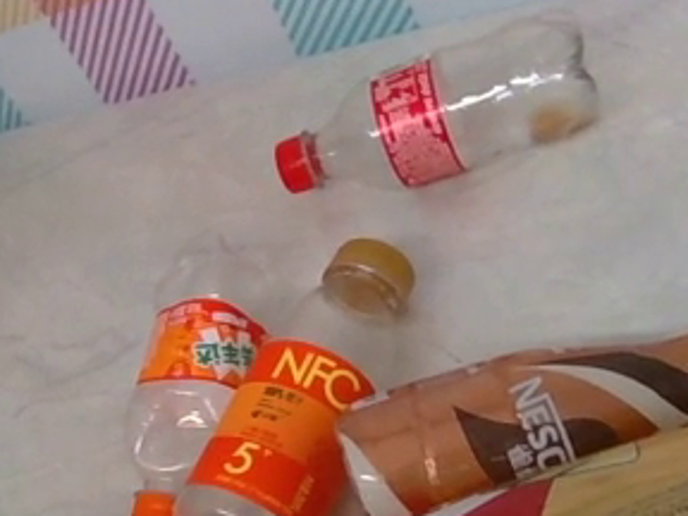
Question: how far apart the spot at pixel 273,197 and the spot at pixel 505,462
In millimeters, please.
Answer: 276mm

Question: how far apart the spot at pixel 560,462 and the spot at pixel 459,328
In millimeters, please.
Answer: 121mm

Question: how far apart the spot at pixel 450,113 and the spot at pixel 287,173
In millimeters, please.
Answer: 92mm

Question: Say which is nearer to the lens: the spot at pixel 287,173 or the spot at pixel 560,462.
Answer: the spot at pixel 560,462

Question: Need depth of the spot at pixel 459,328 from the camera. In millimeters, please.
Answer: 447mm

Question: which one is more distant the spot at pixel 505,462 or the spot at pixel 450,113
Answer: the spot at pixel 450,113

